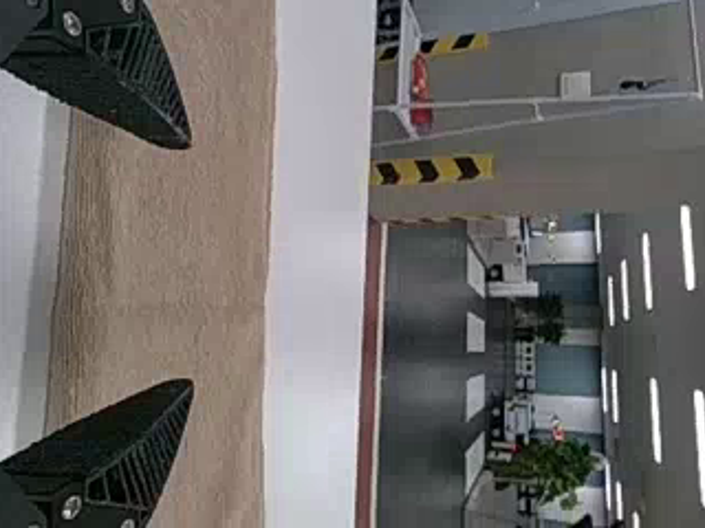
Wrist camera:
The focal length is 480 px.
Looking at this photo, what's the depth of the point at (x=593, y=379)? Give it in feet. 41.1
I need to know which of the point at (x=558, y=474) and the point at (x=465, y=115) is farther from the camera. point at (x=558, y=474)
how far away is the point at (x=600, y=254) from the camera in this shot
Give it in feet. 39.4
What's the distance to the point at (x=551, y=425) from the camera position? Give it in feet. 41.6
